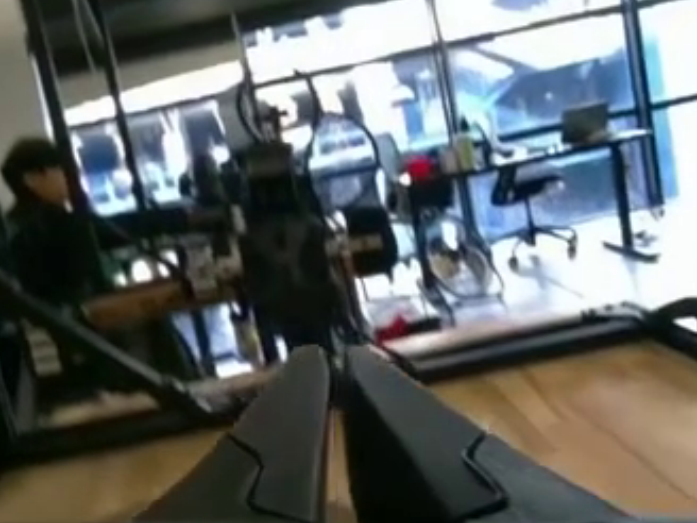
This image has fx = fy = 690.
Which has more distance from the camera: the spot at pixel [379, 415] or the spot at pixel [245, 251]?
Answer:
the spot at pixel [245, 251]
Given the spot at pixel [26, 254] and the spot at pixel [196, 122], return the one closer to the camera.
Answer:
the spot at pixel [26, 254]
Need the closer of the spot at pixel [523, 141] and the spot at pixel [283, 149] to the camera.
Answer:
the spot at pixel [283, 149]
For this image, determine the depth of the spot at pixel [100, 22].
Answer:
434 cm
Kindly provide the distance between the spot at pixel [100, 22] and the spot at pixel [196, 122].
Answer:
88 cm
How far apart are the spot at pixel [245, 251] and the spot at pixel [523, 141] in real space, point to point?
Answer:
449 cm
